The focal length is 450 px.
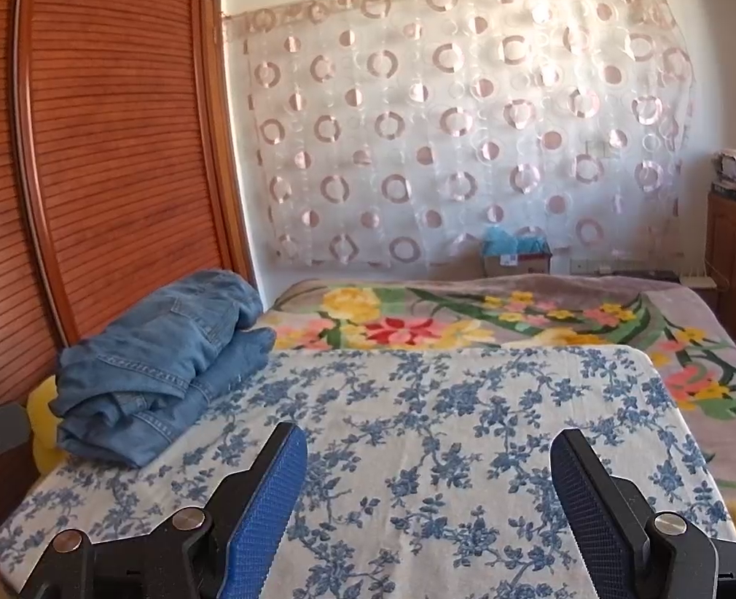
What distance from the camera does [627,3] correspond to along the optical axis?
1.488 meters

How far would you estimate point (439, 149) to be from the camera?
6.704 feet

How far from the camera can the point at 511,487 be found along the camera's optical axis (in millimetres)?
328

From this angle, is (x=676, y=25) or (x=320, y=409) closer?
(x=320, y=409)

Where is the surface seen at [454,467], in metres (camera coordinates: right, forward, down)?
(0.073, 0.366, 0.146)

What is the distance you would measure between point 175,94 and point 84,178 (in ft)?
1.452

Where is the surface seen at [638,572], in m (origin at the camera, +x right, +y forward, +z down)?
(0.046, 0.057, 0.048)

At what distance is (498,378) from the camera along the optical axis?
0.485 metres

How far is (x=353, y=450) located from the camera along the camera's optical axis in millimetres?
411

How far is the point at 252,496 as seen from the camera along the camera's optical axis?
8.6 centimetres

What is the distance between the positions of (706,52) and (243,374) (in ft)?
7.709

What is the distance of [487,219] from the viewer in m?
2.100

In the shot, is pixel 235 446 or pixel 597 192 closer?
pixel 235 446

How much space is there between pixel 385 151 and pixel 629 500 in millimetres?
2178

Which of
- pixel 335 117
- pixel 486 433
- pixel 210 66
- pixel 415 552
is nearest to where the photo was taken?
pixel 415 552

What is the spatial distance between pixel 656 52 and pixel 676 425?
202.7cm

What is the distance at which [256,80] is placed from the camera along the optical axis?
2.153 metres

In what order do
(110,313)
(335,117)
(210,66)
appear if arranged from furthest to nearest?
(335,117)
(210,66)
(110,313)

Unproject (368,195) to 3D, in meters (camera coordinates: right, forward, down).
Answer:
(-0.005, 2.219, -0.523)

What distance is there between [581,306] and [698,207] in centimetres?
116.6

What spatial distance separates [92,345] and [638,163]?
7.036 feet

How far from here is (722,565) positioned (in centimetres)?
5.3

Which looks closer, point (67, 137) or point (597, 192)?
point (67, 137)
